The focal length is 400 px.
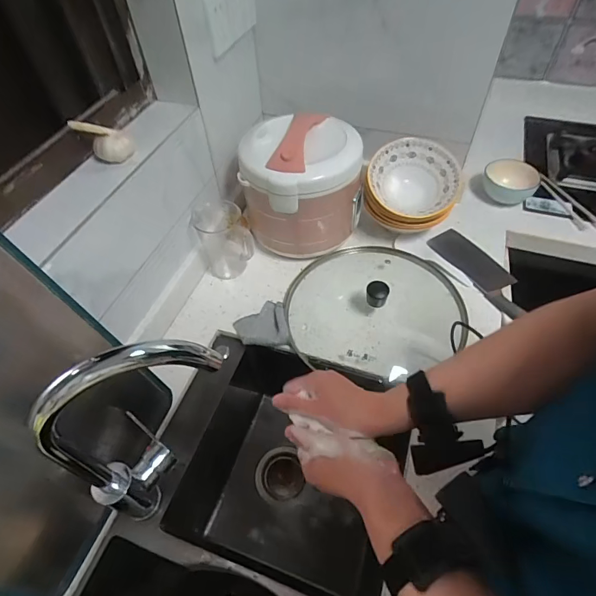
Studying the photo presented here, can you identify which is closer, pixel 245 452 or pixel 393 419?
pixel 393 419

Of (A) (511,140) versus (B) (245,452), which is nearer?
(B) (245,452)

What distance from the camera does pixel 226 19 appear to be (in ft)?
2.33

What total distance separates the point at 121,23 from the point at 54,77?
0.853 feet

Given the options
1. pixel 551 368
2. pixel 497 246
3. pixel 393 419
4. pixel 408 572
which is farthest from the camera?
pixel 497 246

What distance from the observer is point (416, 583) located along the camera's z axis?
11.23 inches

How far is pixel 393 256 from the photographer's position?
802 mm

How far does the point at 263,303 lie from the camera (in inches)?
30.55

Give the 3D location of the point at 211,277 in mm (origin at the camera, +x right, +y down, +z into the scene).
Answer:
(-176, -41, 811)

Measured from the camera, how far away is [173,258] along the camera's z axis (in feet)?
2.41

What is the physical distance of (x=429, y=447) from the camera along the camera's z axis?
16.19 inches

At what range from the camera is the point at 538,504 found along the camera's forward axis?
26.9cm

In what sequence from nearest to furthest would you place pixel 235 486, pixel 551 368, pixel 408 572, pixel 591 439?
pixel 591 439, pixel 408 572, pixel 551 368, pixel 235 486

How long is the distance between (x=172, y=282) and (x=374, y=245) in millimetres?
415

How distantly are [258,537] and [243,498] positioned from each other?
0.07m

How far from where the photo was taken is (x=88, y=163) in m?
0.59

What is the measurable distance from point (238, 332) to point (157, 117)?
1.373 ft

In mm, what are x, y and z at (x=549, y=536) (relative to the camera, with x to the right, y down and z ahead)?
(161, 153, 254)

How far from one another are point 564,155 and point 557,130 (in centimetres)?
14.9

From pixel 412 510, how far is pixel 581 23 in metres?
1.25

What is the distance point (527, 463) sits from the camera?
308mm

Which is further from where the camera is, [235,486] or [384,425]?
[235,486]

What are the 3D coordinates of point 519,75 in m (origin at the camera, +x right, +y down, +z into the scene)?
(0.621, -0.624, 1.111)
